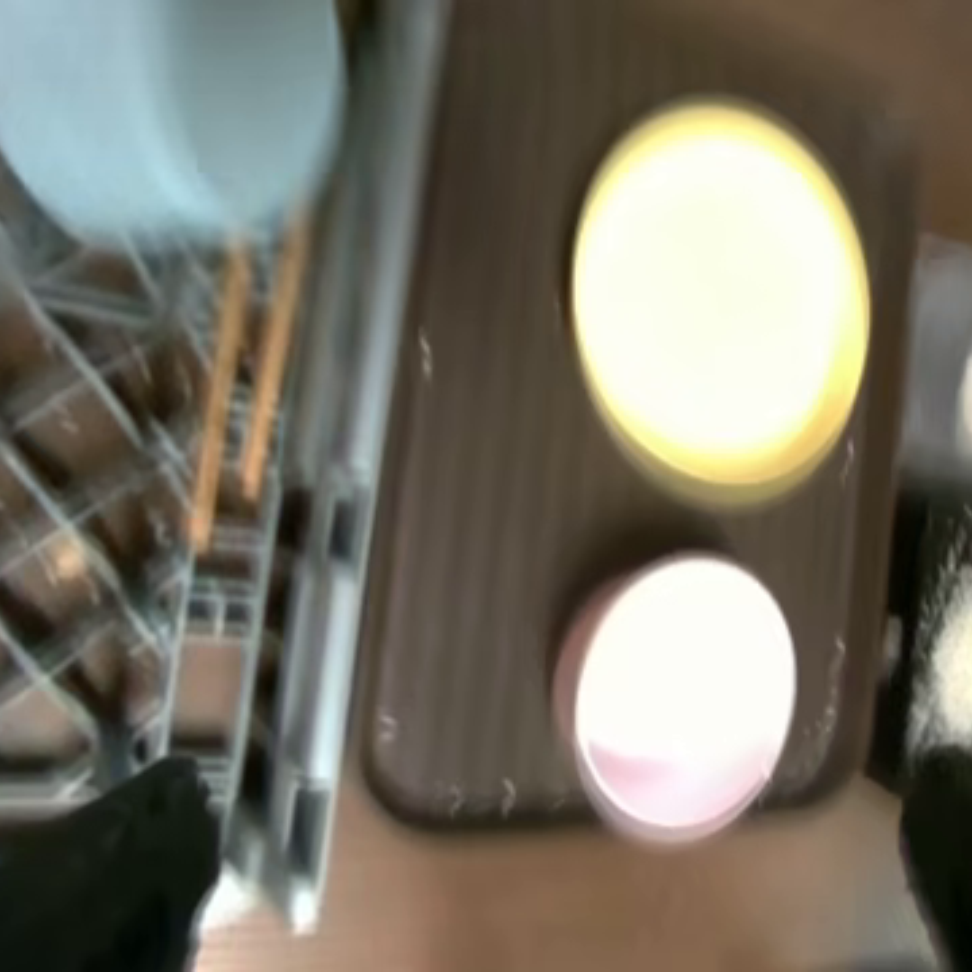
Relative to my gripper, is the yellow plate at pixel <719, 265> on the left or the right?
Compared with the jaws, the yellow plate at pixel <719, 265> is off to the right.
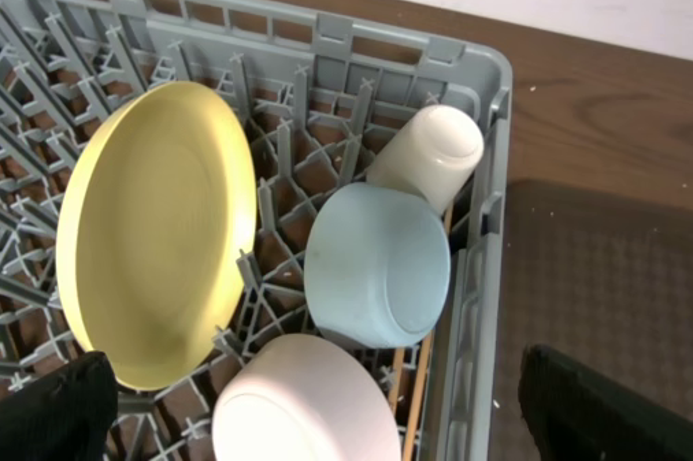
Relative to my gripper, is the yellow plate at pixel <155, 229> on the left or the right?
Compared with the jaws, the yellow plate at pixel <155, 229> is off to the left.
